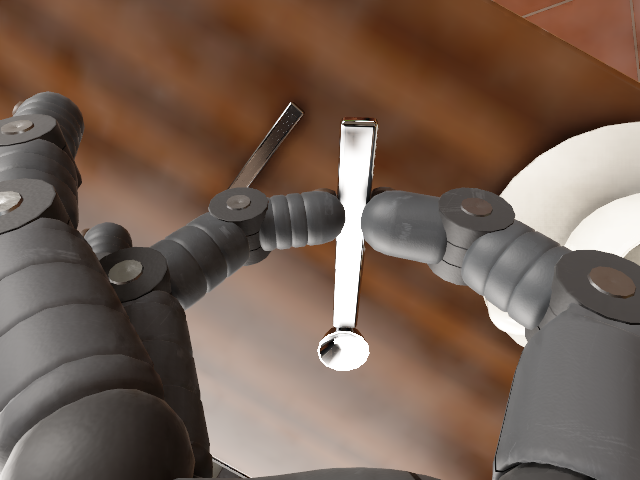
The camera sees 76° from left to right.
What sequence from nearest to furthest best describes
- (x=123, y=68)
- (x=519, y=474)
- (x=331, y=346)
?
(x=519, y=474) → (x=331, y=346) → (x=123, y=68)

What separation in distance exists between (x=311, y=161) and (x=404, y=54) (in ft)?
0.24

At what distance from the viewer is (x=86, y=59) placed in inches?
9.47

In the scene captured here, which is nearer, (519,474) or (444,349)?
(519,474)

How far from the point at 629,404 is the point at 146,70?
258 millimetres

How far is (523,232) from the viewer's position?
99 mm

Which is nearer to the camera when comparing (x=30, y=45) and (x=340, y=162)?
(x=340, y=162)

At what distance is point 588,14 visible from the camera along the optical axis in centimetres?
102.4

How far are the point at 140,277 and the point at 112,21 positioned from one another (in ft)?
0.68

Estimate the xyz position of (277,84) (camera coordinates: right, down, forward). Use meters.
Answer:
(-0.023, -0.085, 0.226)

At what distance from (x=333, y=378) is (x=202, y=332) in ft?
0.32

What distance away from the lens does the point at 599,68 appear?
19.7cm

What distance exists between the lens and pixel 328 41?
214 millimetres

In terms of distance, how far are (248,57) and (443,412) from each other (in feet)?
0.82

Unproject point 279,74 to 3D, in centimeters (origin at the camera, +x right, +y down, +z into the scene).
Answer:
(-2.2, -9.0, 22.4)

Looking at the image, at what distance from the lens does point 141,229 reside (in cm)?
27.1

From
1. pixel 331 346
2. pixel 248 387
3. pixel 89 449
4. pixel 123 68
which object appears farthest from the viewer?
pixel 248 387

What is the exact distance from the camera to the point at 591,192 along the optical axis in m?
0.21

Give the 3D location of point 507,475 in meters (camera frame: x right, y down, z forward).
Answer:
(0.029, 0.037, 0.064)

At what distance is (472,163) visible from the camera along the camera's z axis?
0.724ft

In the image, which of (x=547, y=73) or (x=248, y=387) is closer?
(x=547, y=73)

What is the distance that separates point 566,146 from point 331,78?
12.2 cm

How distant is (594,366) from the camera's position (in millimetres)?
70
